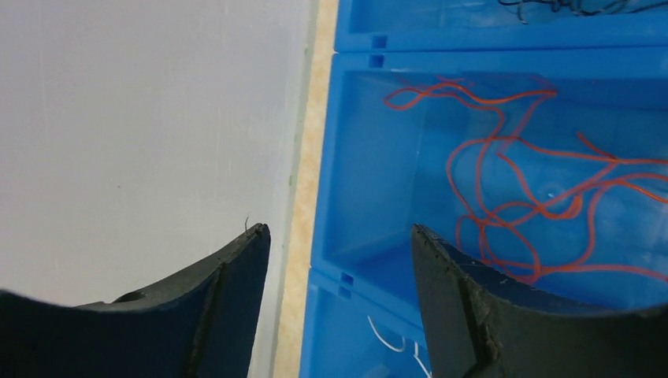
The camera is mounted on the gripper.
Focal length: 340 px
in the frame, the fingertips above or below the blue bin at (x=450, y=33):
below
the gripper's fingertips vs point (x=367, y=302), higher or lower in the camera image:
higher
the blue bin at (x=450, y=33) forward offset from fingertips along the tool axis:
0.084 m
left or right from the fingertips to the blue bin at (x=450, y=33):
right
